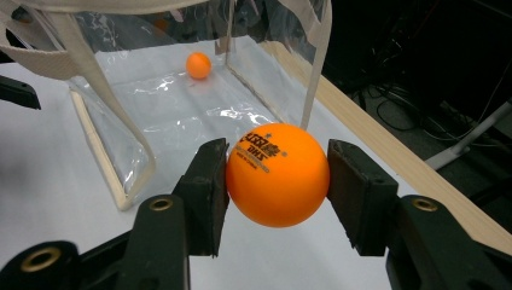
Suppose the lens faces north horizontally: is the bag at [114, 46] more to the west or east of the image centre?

west

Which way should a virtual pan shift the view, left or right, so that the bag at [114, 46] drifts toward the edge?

right

